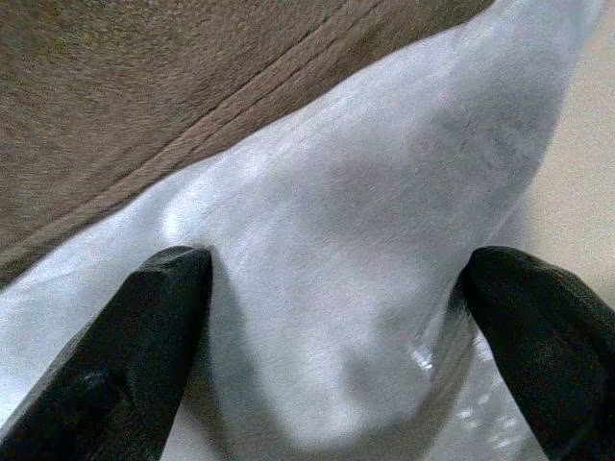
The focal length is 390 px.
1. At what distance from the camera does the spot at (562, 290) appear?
approx. 7.1 centimeters
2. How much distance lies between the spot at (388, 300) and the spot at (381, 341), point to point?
approx. 1.0 centimeters
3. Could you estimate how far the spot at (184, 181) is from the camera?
approx. 10.2 centimeters
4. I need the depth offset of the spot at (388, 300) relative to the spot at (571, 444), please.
approx. 2.6 centimeters
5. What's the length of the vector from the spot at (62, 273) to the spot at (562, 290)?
approx. 11.3 centimeters
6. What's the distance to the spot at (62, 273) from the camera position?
approx. 10.1 centimeters
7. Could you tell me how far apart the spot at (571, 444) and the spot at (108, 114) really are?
approx. 12.2 centimeters
